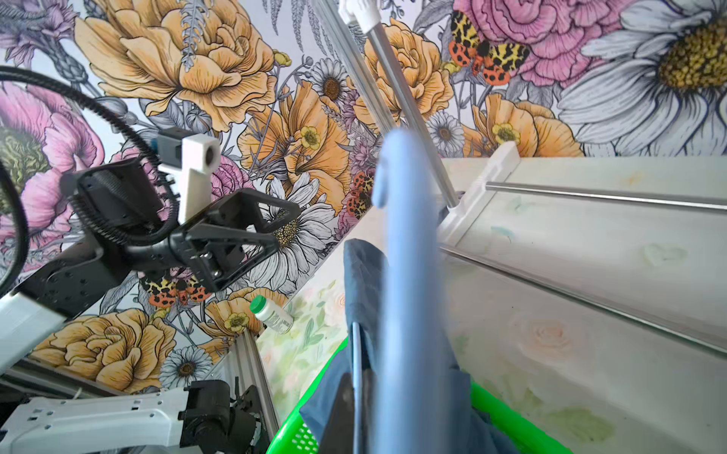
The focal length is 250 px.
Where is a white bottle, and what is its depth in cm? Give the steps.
Location: (271, 314)
Endpoints: (253, 300), (289, 329)
Apparent span = √((289 − 253)² + (329 − 300)²) = 46 px
True span ≈ 11.0 cm
Depth = focal length × true span ÷ apparent span = 250 × 11.0 ÷ 46 = 59.8 cm
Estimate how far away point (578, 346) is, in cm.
30.1
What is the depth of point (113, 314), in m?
0.577
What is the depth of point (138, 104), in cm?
51.0
